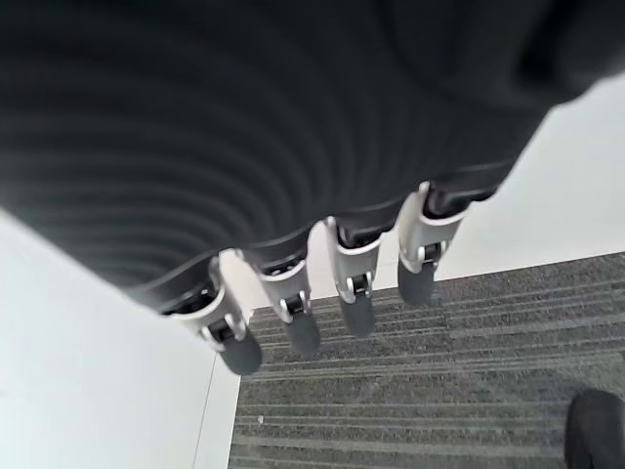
(1) Depth to point <12, 353>, please.
Solution: 336 mm
(2) I'm trying to tell which is farther from the camera, point <55, 91> or point <190, 352>.
Solution: point <190, 352>
(3) Is point <424, 215> at less than 200 mm from the camera? Return a boolean.
Solution: true
